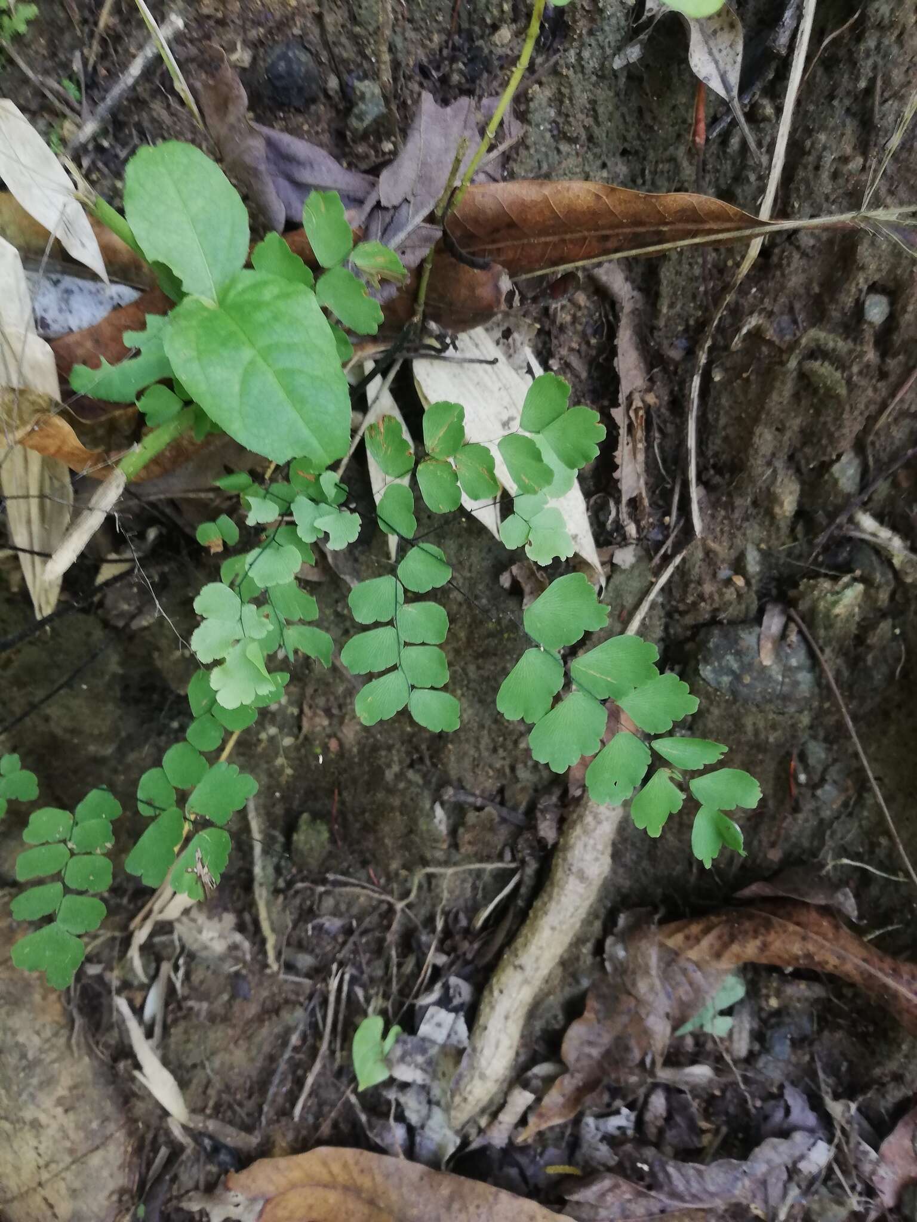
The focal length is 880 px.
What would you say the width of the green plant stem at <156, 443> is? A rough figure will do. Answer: 7 mm, roughly.
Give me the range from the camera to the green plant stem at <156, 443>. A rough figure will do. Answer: Depth: 278 mm.
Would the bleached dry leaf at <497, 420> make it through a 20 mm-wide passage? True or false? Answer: false
